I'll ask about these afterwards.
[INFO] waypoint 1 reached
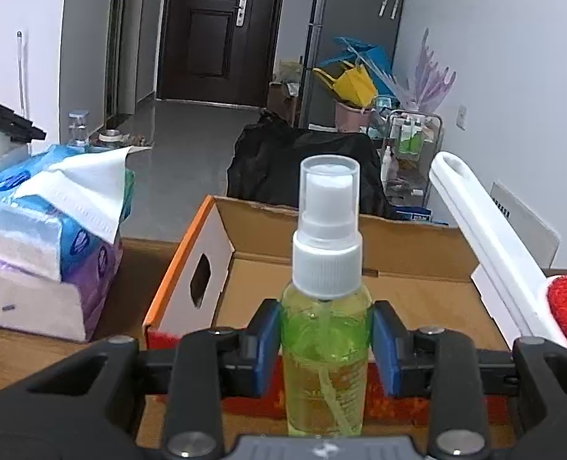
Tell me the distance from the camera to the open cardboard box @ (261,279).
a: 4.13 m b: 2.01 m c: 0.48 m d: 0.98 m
c
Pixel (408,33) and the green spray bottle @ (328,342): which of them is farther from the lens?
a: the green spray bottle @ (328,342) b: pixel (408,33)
b
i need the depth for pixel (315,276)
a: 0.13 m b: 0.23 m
a
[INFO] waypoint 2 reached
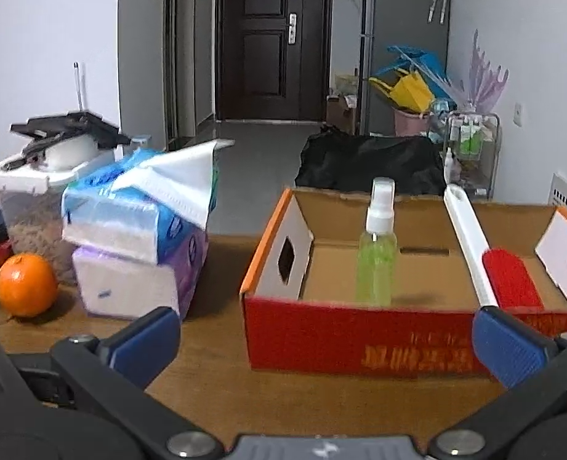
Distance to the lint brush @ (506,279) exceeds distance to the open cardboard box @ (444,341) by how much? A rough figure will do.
0.06 m
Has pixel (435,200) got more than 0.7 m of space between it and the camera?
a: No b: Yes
a
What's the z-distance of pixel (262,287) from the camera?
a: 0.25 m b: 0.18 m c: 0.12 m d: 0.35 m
d
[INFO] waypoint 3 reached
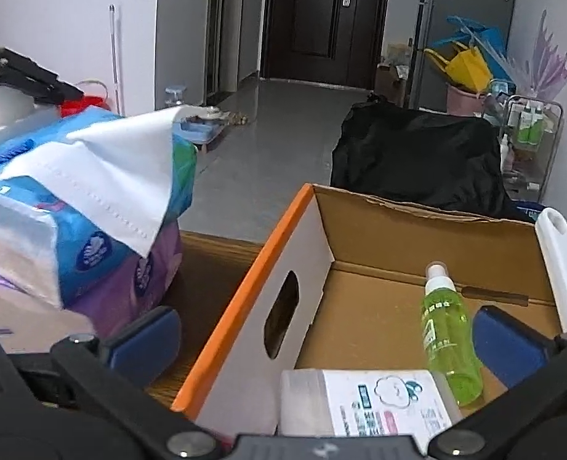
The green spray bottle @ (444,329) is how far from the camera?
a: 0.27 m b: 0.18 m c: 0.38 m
a
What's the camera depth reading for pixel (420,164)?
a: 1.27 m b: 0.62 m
a
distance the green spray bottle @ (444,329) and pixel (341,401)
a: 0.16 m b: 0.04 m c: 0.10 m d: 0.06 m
c
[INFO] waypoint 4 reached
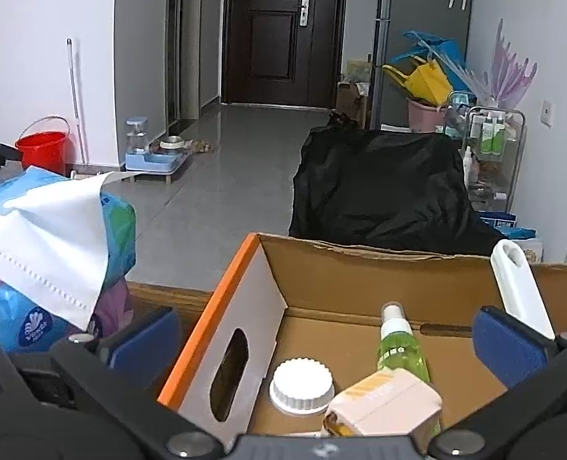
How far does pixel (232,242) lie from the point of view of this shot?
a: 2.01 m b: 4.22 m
a
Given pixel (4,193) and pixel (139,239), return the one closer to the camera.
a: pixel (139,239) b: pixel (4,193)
b
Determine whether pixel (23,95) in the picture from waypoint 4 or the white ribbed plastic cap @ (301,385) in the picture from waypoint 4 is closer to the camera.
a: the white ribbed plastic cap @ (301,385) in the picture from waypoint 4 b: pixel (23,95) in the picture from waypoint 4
a
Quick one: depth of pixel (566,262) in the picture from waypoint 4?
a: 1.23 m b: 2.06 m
a
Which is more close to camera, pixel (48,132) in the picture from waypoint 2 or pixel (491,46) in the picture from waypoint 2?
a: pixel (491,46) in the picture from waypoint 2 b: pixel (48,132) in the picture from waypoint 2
b
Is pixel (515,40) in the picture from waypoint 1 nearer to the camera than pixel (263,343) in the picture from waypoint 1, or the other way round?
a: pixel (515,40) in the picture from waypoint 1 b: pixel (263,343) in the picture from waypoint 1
b
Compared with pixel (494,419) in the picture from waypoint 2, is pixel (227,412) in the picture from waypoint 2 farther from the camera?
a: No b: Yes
b
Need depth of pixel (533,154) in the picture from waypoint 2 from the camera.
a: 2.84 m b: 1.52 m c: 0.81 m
b
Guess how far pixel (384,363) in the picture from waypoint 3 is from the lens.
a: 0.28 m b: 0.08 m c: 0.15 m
a
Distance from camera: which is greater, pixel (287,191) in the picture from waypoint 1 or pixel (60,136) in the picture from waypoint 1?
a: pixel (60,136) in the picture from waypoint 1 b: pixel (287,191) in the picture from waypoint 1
a
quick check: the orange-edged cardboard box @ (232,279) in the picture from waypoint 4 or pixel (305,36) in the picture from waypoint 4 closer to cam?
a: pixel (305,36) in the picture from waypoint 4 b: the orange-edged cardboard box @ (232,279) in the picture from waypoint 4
b
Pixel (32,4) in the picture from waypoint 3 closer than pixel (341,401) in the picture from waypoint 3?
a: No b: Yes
a
